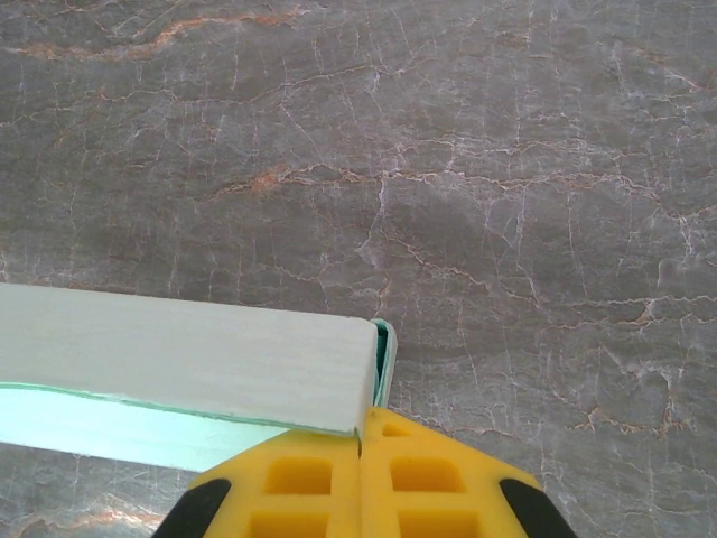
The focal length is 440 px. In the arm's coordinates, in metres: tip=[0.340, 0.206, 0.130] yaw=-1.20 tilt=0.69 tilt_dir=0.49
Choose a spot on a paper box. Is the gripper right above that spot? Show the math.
Paper box: at (179, 353)
Where the gripper would land: (388, 395)
Gap right in the image ≈ -0.037 m
Gap up in the image ≈ 0.015 m
Image right, in the arm's axes = (cos(yaw), sin(yaw)) = (cos(-1.20), sin(-1.20)) = (0.362, -0.932)
Image up, in the arm's axes = (-sin(yaw), cos(yaw)) = (0.932, 0.362)
Move = gap right · image right + gap up · image up = -0.037 · (0.362, -0.932) + 0.015 · (0.932, 0.362) = (0.001, 0.040) m
Goal = tip + move = (0.340, 0.206) + (0.001, 0.040) = (0.341, 0.246) m
Distance to move = √(0.001² + 0.040²) = 0.040 m
Lined up (within 0.02 m)? 0.040 ≥ 0.02, so no
